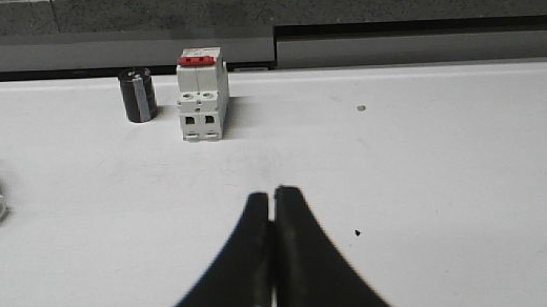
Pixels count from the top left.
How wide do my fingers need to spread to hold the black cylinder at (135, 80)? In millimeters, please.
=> About 28 millimeters.
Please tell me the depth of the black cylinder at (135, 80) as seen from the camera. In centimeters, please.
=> About 47.9 centimeters.
